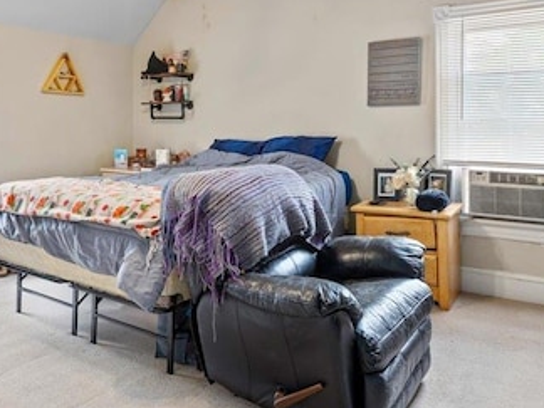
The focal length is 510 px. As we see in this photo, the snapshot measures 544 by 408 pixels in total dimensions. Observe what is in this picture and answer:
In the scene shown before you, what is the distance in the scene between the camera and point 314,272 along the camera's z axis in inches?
112

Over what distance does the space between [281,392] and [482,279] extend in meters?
2.40

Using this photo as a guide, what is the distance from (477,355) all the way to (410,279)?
770 mm

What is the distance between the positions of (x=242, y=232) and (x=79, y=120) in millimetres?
3623

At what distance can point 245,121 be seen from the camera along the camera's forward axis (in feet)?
16.4

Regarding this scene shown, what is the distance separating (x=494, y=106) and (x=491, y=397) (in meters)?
2.14

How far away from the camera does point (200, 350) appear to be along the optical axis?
256cm

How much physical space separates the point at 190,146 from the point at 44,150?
1.47 meters

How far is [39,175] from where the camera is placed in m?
4.99

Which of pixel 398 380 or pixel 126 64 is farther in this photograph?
pixel 126 64

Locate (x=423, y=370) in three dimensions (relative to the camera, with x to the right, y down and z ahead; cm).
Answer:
(71, 77, 255)

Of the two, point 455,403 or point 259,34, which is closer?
point 455,403

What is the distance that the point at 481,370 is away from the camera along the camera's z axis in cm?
284

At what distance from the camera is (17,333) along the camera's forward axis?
10.6 feet

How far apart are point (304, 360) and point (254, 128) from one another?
3175 millimetres

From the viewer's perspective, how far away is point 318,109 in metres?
4.58

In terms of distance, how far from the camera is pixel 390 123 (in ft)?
14.0

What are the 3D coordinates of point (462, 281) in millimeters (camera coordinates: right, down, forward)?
(1443, 568, 4090)

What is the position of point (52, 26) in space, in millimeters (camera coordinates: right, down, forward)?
(-2174, -1766, 4826)

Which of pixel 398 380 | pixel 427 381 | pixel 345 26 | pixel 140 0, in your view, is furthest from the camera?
pixel 140 0

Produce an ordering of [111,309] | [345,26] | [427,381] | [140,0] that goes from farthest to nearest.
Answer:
[140,0] > [345,26] > [111,309] > [427,381]

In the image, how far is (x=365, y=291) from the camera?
7.97ft
